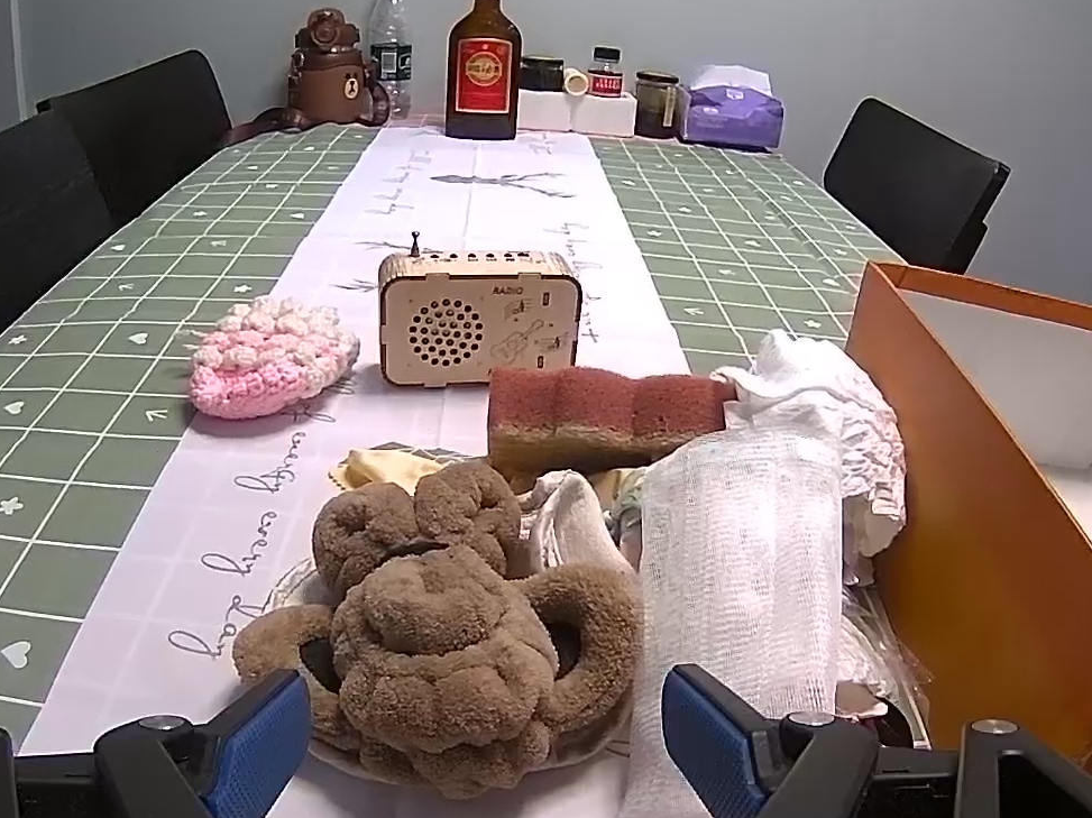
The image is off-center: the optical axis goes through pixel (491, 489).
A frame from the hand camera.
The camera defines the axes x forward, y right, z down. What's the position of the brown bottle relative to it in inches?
39.1, -0.1, -22.8
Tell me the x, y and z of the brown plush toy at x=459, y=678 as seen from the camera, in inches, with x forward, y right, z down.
9.4, -0.3, 2.3
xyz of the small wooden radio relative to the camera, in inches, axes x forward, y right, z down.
18.3, -0.6, -3.7
